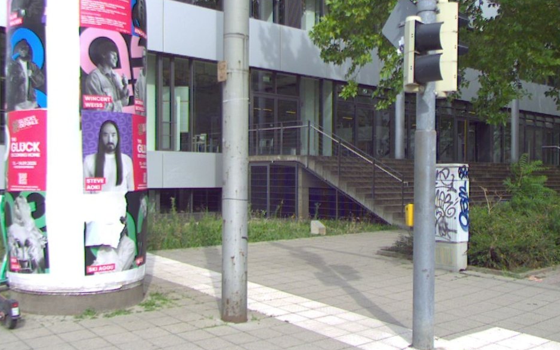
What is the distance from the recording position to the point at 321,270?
8814mm

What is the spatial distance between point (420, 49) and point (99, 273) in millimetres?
3866

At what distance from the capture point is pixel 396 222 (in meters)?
15.2

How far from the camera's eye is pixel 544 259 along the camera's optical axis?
923 centimetres

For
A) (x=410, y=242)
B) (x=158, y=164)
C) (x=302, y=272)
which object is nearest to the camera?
(x=302, y=272)

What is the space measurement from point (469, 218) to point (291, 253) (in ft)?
10.1

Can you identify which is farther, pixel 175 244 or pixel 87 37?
pixel 175 244

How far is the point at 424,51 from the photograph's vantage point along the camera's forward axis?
5.21 m

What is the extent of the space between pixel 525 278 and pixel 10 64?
281 inches

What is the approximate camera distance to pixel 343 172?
57.3 feet

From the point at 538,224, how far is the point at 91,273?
7.15 metres

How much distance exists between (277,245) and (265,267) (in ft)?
7.75

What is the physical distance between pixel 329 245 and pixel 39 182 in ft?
21.0

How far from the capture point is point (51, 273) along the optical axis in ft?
19.9

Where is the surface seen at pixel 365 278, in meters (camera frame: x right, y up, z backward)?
(1.20, -1.41, -8.31)

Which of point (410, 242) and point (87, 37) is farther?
point (410, 242)

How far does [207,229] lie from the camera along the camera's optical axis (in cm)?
1336

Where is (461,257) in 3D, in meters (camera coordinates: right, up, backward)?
(2.79, -1.23, -9.08)

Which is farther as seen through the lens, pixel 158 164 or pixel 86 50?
pixel 158 164

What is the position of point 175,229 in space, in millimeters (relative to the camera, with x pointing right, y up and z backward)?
(-2336, -1183, -13151)

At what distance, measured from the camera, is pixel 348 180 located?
54.7 ft

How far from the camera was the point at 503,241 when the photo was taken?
9.10 metres

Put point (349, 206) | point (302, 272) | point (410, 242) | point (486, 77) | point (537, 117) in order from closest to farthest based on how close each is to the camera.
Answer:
point (302, 272)
point (410, 242)
point (486, 77)
point (349, 206)
point (537, 117)
